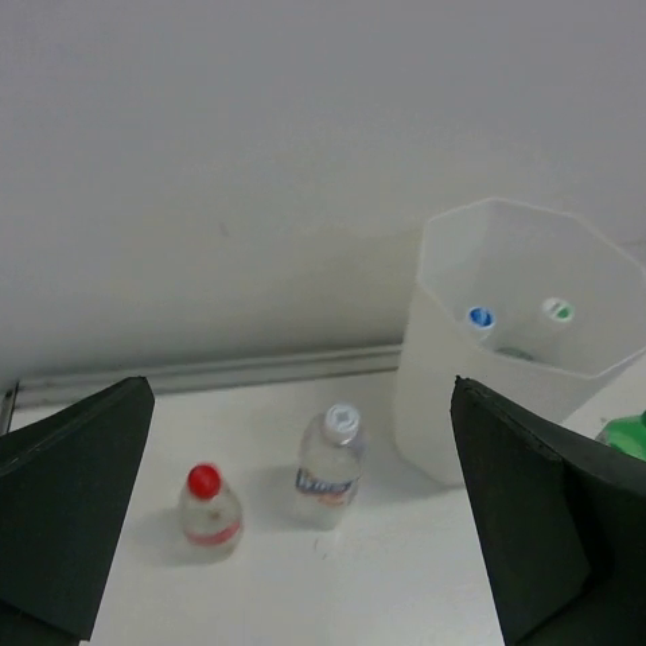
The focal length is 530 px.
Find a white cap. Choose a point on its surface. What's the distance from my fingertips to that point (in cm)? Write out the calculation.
Where the fingertips would meet: pixel (296, 389), depth ≈ 14.9 cm
White cap: pixel (343, 417), depth ≈ 47.0 cm
Ahead = object depth - fingertip depth = 47.0 - 14.9 = 32.1 cm
Right of the fingertips ≈ 2.8 cm
Down from the fingertips ≈ 6.5 cm
Straight-line distance = √(ahead² + right² + down²) = √(32.1² + 2.8² + 6.5²) = 32.9 cm
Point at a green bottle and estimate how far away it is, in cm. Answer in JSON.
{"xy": [639, 436], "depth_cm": 56.4}
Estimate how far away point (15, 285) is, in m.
0.61
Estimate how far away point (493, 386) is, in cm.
44.3
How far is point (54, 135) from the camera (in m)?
0.49
